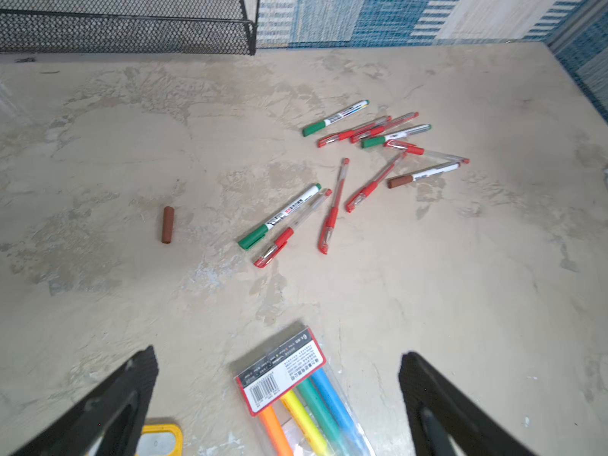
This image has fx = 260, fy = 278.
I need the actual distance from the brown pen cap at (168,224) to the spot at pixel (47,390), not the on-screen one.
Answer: 18.6 cm
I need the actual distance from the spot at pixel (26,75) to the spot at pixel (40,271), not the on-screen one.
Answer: 28.6 cm
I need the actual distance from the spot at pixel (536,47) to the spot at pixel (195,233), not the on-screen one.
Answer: 87.3 cm
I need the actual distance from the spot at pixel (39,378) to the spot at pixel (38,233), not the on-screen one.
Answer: 14.6 cm
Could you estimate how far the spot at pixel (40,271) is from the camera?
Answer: I'd say 25.4 cm.
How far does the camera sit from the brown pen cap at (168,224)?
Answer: 29.6 cm or so.
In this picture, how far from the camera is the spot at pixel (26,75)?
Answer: 32.3 cm from the camera.
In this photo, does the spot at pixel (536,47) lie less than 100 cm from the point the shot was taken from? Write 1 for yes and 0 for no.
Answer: 1
